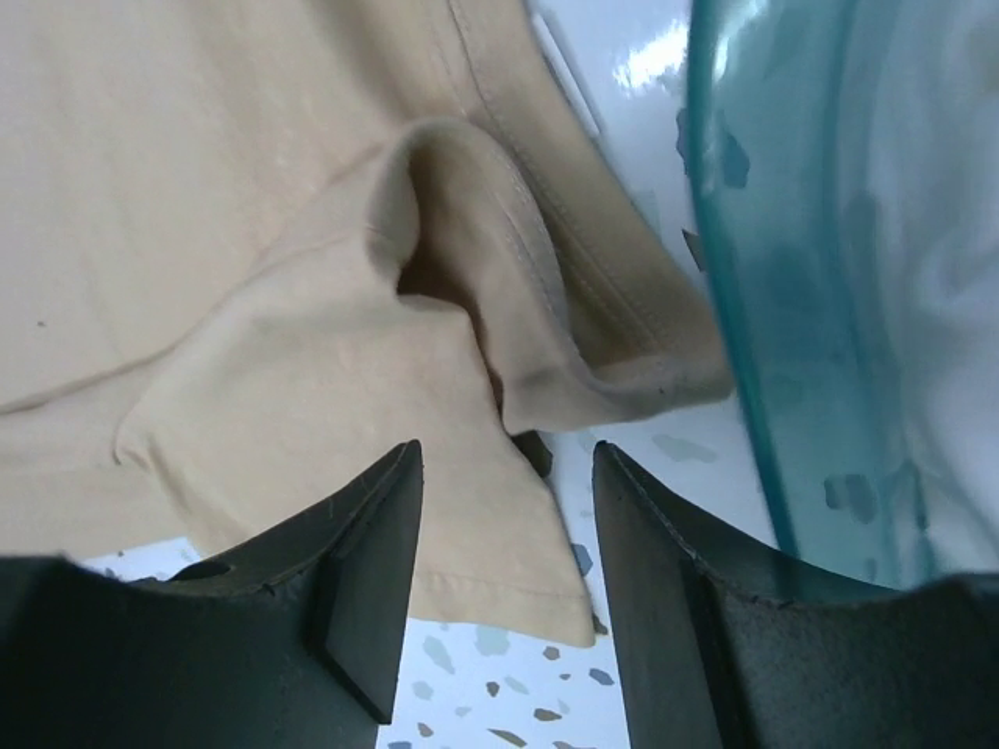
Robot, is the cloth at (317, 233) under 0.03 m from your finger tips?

no

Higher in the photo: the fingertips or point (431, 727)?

the fingertips

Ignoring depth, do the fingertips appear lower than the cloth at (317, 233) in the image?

yes

